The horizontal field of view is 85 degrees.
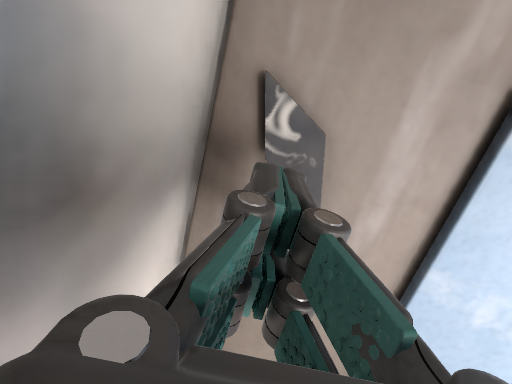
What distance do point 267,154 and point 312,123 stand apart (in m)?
0.031

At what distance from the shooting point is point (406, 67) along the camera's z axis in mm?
147

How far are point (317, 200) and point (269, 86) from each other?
0.071m

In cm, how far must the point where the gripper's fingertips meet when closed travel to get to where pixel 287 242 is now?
3.2

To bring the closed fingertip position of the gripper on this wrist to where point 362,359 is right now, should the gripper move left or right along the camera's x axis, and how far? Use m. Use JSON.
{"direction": "right", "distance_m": 0.017}

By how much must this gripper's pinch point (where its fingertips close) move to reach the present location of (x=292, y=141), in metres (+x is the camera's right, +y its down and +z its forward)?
(0.016, -0.045, 0.032)

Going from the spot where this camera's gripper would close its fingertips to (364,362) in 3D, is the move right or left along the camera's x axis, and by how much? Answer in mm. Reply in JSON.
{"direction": "right", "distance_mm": 18}

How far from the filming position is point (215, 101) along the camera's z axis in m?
0.171

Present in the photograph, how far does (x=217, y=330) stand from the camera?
77 mm

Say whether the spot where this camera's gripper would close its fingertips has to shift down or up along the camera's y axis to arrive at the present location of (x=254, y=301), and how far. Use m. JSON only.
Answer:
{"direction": "down", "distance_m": 0.029}

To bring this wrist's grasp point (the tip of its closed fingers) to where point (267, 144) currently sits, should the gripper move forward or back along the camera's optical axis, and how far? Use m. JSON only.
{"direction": "forward", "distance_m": 0.035}

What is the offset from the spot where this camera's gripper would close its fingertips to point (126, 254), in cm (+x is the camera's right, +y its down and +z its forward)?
(-6.7, 1.4, 0.6)

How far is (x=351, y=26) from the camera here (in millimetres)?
145

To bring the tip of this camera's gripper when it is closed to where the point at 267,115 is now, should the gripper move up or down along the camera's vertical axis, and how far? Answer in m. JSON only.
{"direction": "up", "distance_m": 0.059}

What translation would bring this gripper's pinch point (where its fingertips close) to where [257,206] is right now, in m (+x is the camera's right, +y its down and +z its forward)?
(-0.005, -0.012, -0.046)

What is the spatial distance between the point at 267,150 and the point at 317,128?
31mm

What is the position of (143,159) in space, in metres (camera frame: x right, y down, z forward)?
(-0.049, -0.014, 0.123)

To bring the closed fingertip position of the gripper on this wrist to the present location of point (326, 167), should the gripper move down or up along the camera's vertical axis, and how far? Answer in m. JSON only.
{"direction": "up", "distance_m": 0.031}

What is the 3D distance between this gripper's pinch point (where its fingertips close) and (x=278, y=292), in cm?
3.7

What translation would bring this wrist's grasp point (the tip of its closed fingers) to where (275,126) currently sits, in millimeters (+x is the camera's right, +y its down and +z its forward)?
(6, -53, 31)
